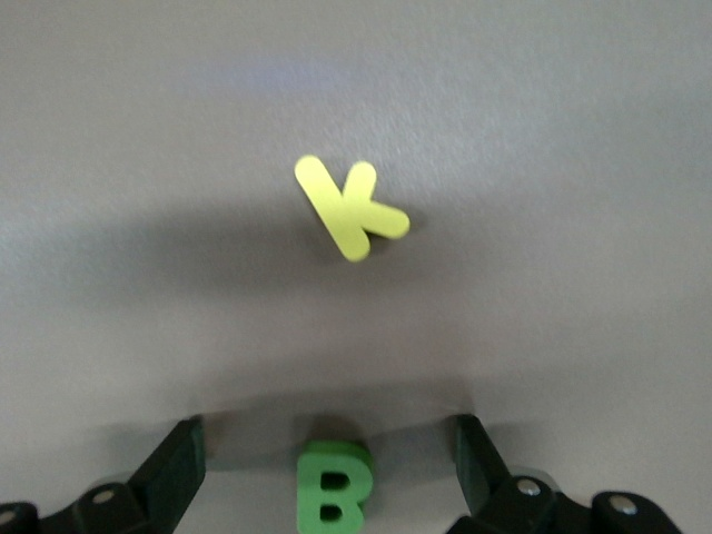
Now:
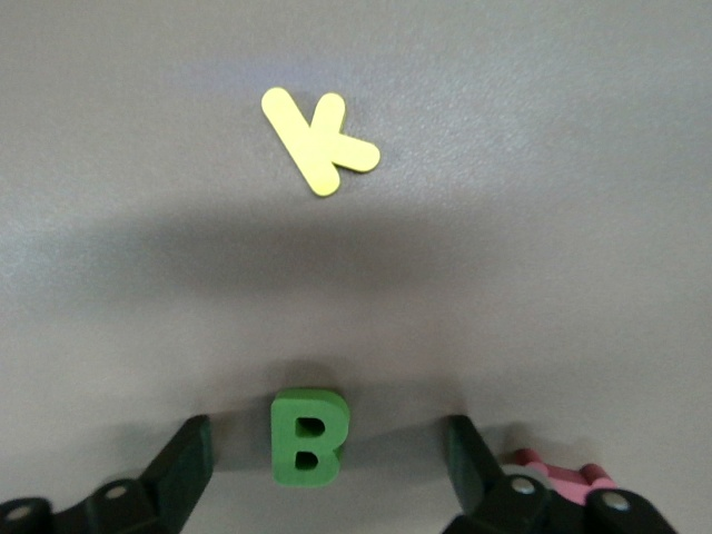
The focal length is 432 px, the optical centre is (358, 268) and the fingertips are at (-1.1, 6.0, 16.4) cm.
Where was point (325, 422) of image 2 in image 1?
[350, 476]
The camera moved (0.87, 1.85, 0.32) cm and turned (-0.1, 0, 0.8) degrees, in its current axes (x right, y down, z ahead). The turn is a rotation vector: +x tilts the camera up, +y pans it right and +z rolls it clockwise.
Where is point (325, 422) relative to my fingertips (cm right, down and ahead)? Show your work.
Same point in image 1: (350, 476)
Lens distortion: small
Corrected for the turn = (350, 476) rotated by (0.1, 0, -0.8) degrees = (353, 475)
Parallax in y = 475 - 422 = 53 px
Pixels from centre = 475 - 268 = 207 px
Depth = (focal length * move down - pixels from centre * move ahead) / parallax = (432 * 1.85 - 207 * 0.32) / 53 = (799.2 - 66.24) / 53 = 732.96 / 53 = 13.8 cm
Right of the camera = (x - centre x) * depth / focal length = (325 - 358) * 13.8 / 432 = -1.1 cm
Down from the camera = (y - centre y) * depth / focal length = (422 - 268) * 13.8 / 432 = 4.9 cm
From the fingertips = (right, down, depth) - fingertips = (-1.1, 4.9, 13.8) - (-1.1, 6.0, 16.4) = (0.0, -1.1, -2.6) cm
If I closed now, would that point be between the fingertips? maybe
